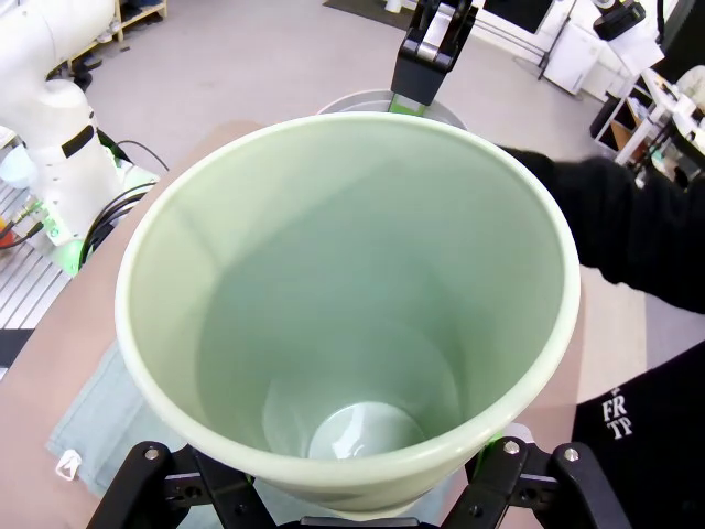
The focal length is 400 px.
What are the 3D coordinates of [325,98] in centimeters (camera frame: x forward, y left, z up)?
(209.7, 17.7, 98.3)

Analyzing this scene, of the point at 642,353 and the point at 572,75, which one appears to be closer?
the point at 642,353

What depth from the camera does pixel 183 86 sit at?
1.984 m

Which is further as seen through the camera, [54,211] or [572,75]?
[572,75]

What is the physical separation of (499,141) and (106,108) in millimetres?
2293

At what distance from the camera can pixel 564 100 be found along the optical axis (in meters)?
2.766

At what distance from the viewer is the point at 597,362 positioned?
1.486 meters

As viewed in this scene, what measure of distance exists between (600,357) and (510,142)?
1353mm

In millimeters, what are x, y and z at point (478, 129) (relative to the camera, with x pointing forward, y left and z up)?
(2193, -721, 855)

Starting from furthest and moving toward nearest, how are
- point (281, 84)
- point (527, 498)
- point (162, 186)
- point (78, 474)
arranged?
point (281, 84), point (162, 186), point (78, 474), point (527, 498)

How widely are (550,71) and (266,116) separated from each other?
2501mm

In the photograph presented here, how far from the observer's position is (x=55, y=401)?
1.001 feet

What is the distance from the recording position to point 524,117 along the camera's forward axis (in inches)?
95.31

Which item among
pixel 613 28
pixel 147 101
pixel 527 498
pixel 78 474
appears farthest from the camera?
pixel 147 101

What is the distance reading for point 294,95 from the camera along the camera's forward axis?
81.48 inches

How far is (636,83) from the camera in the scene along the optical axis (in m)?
2.118

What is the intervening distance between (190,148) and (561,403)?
6.014ft

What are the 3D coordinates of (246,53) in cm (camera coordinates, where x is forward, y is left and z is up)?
(226.4, 72.2, 143.4)

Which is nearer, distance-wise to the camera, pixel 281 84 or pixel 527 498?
pixel 527 498

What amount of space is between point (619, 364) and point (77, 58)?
367.5 cm

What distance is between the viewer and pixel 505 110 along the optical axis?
239.9cm

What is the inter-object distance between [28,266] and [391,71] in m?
2.436

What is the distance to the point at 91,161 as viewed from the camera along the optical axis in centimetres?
48.2
